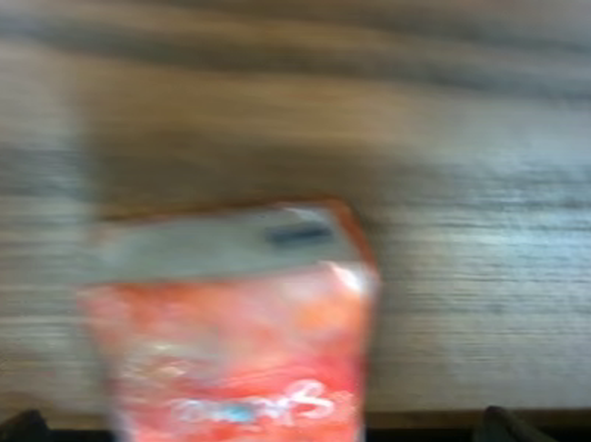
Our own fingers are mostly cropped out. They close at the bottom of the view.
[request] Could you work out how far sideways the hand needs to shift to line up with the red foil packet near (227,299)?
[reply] 0.006 m left.
